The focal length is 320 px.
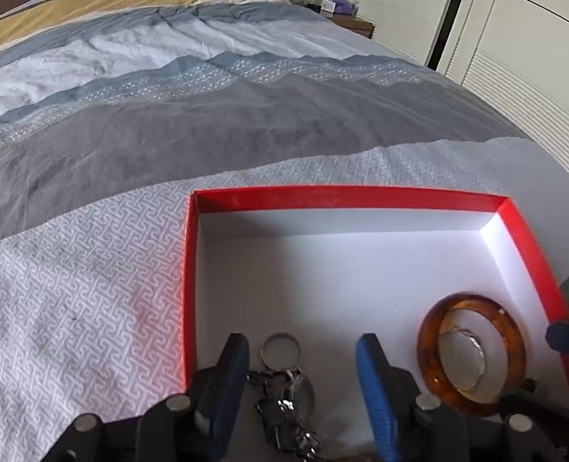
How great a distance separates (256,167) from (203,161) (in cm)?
3.8

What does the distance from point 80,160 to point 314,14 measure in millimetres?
863

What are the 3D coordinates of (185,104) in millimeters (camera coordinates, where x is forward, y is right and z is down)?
(280, -95, -122)

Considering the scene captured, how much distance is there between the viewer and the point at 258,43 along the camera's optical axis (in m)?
0.47

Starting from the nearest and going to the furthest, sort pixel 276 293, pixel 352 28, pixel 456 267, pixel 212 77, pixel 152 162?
pixel 276 293, pixel 456 267, pixel 152 162, pixel 212 77, pixel 352 28

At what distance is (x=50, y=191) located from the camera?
189 millimetres

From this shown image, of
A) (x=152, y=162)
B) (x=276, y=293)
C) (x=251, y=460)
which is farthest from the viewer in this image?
(x=152, y=162)

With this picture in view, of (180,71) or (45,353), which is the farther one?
(180,71)

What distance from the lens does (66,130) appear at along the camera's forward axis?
244 mm

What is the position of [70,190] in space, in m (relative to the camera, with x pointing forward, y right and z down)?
(0.191, -0.152, -0.032)

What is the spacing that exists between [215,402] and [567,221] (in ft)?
1.22

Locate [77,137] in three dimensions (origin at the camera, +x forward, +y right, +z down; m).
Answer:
(0.235, -0.185, -0.087)

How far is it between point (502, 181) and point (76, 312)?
35.8 cm

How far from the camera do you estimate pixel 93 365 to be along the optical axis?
122 mm

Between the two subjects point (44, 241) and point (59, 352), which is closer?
point (59, 352)

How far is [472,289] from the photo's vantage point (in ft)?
0.58

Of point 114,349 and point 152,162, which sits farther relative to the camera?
point 152,162

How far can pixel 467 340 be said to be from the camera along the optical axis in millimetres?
155

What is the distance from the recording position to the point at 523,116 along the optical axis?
33.99 inches

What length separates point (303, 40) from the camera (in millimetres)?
529

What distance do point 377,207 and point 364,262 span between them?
3.2 cm

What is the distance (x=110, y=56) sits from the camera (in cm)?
40.0

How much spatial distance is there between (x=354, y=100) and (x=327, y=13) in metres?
1.43
